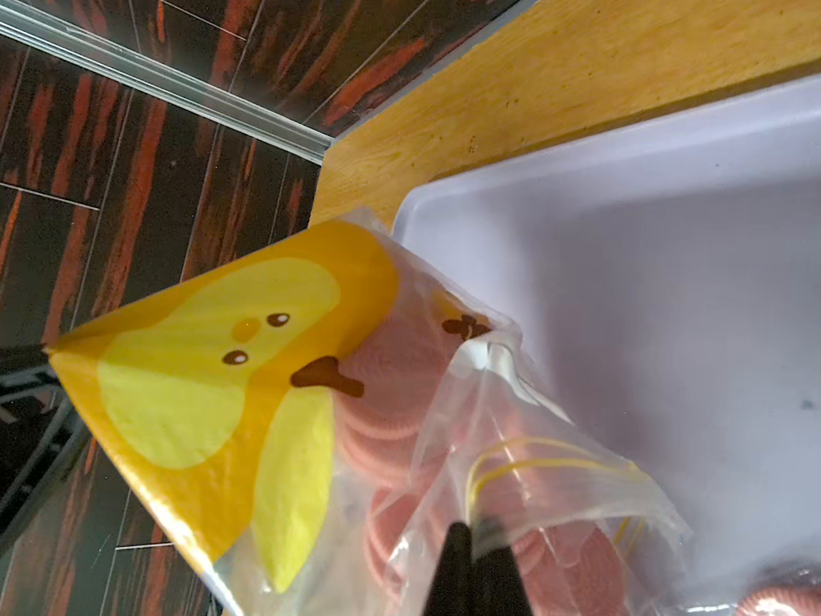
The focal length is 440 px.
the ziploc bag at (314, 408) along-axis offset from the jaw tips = 40 mm
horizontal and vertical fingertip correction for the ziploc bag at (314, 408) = Left 45 mm, then up 1 mm
